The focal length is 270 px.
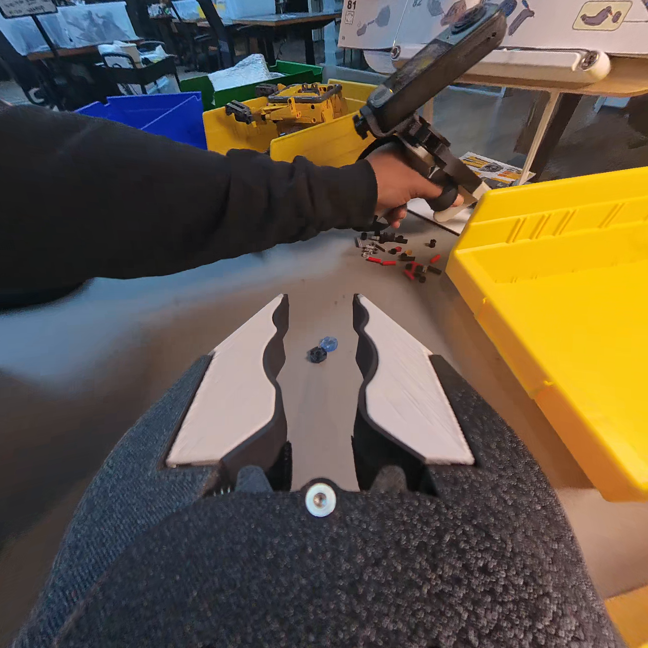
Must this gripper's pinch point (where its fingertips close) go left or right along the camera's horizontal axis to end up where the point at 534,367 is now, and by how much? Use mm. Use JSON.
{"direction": "right", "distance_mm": 140}

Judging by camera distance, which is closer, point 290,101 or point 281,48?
point 290,101

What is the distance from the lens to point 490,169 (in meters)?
0.471

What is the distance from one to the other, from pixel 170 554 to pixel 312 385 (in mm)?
192

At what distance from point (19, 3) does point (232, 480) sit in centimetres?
257.7

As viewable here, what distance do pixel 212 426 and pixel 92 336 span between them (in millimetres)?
310

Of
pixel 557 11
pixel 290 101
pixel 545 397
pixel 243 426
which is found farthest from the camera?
pixel 290 101

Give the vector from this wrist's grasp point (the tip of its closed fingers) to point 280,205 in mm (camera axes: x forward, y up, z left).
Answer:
(101, 96, 41)

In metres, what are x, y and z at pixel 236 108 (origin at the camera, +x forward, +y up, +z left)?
(0.428, 0.340, 0.138)

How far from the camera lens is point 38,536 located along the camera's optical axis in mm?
180

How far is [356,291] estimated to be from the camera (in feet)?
1.005

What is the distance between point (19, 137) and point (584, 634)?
315 millimetres

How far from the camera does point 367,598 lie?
40 millimetres

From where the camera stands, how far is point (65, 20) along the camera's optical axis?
1.827 meters

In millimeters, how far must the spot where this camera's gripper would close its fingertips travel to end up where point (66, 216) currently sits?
196

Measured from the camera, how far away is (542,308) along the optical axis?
26.6 cm

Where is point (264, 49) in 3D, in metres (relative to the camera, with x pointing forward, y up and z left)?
(3.057, 3.091, 0.670)

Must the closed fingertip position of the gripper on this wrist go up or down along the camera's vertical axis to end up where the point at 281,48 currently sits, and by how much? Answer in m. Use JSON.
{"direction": "up", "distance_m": 3.756}

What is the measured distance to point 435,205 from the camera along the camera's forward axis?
30.3cm

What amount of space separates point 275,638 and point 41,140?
0.282 m

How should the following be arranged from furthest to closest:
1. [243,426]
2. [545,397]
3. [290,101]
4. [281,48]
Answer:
[281,48] → [290,101] → [545,397] → [243,426]

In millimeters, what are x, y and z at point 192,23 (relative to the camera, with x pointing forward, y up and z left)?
(3366, 3726, 1632)

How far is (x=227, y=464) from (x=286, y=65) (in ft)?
3.228

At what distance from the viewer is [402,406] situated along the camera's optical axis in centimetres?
7.5

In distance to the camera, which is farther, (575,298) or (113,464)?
(575,298)

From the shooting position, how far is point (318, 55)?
461.2cm

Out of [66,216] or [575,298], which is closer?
[66,216]
